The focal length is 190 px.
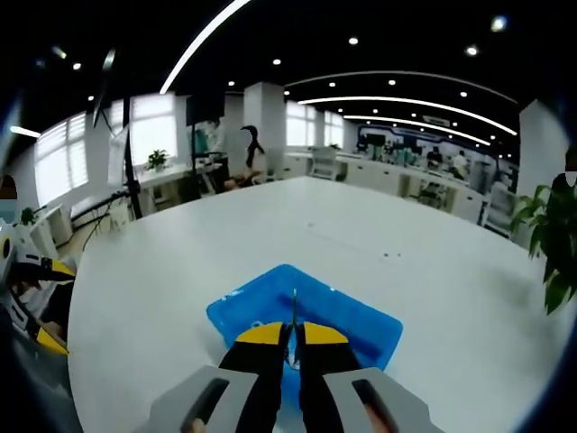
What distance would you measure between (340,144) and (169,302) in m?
6.369

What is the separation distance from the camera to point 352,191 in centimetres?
81.9

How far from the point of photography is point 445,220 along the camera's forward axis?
1.819 ft

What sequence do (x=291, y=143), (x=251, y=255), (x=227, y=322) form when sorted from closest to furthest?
(x=227, y=322) → (x=251, y=255) → (x=291, y=143)

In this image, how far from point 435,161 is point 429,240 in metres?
4.923

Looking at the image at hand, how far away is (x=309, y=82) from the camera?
3589mm

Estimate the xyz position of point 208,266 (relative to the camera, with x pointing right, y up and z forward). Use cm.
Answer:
(-14.8, -6.2, 31.9)

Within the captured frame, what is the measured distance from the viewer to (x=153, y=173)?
2.018 meters

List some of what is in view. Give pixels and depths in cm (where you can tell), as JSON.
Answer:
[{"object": "container", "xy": [361, 328], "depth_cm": 18.3}, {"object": "tweezers", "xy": [294, 316]}]

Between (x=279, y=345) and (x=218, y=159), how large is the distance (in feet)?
8.022

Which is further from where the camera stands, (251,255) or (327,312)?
(251,255)

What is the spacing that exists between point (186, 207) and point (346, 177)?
2428 millimetres

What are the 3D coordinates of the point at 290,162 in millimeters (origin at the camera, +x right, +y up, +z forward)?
(0, 1238, 3241)

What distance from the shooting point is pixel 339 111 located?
5235 millimetres

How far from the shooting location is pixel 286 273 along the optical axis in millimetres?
240

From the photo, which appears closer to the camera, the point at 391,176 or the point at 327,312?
the point at 327,312

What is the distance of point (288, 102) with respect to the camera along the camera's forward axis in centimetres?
456.7

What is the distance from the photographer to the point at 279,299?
0.246m
